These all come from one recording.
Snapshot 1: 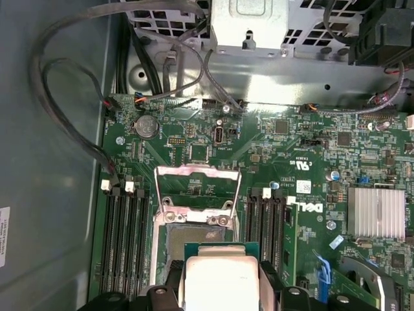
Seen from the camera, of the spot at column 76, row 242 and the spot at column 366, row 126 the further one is the spot at column 366, row 126.
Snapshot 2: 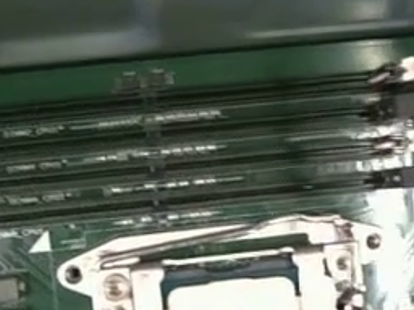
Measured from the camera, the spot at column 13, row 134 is 196 millimetres away.
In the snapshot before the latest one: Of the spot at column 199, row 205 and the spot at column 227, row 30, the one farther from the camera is the spot at column 199, row 205.
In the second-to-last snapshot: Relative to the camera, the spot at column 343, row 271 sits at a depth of 199 millimetres.
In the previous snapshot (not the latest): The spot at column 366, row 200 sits 223 millimetres from the camera.
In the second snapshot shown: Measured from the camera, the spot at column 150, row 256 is 194 millimetres away.
